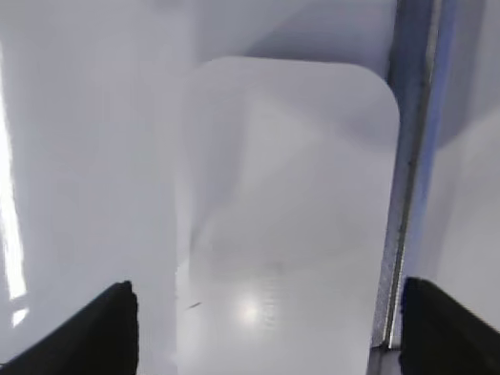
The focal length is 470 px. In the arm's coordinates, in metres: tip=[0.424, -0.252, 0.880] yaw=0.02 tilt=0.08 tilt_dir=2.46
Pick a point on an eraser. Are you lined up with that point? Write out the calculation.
Eraser: pixel (282, 249)
Where the gripper would land: (269, 274)
Offset right in the image ≈ 0.004 m
Offset up in the image ≈ 0.008 m
Image right, in the arm's axes = (cos(yaw), sin(yaw)) = (cos(0.02), sin(0.02)) = (1.000, 0.020)
Image up, in the arm's axes = (-sin(yaw), cos(yaw)) = (-0.020, 1.000)
Move = offset right * image right + offset up * image up = 0.004 * (1.000, 0.020) + 0.008 * (-0.020, 1.000) = (0.004, 0.008) m
Goal = tip + move = (0.424, -0.252) + (0.004, 0.008) = (0.428, -0.244) m
Distance to move = sqrt(0.004^2 + 0.008^2) = 0.009 m
Lined up (within 0.02 m)? 0.009 < 0.02, so yes
